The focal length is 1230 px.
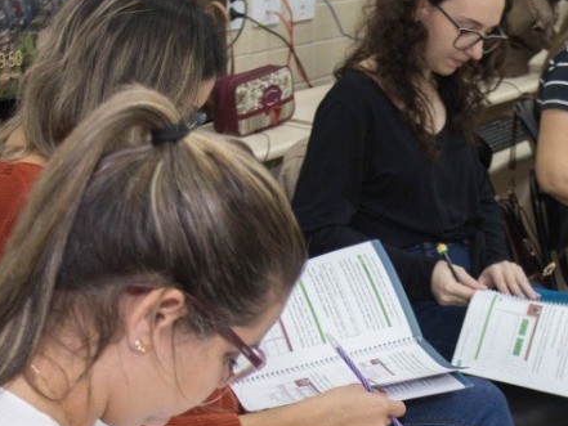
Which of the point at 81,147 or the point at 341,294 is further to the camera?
the point at 341,294

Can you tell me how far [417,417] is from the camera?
5.74 feet

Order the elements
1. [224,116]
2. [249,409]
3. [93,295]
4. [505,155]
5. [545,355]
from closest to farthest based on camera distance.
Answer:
[93,295] < [249,409] < [545,355] < [224,116] < [505,155]

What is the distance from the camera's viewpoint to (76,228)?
95cm

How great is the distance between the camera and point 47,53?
1.73 metres

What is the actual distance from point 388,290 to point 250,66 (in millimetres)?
1337

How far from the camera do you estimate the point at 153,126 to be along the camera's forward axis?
1.01 meters

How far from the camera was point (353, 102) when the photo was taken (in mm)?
2129

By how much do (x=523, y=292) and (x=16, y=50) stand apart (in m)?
1.04

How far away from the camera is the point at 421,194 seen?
7.23 feet

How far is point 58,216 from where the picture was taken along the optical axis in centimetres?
95

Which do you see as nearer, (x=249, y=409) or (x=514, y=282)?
(x=249, y=409)

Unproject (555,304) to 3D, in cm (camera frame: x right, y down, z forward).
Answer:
(47, 16, 211)

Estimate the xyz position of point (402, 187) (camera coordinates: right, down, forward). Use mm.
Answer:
(210, -46, 2183)

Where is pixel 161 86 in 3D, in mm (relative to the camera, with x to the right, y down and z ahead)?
(-165, -171, 1713)

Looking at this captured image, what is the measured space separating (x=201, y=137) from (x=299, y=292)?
928mm

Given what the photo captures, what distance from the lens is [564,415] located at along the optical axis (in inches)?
80.5

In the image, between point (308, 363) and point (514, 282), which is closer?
point (308, 363)

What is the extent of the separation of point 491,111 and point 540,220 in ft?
2.95

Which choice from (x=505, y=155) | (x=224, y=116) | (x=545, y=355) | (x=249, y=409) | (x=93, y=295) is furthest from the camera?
(x=505, y=155)

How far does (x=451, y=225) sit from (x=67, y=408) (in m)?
1.39

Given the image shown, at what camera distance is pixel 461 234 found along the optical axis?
2.32 metres

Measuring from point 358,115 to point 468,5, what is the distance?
0.28 metres
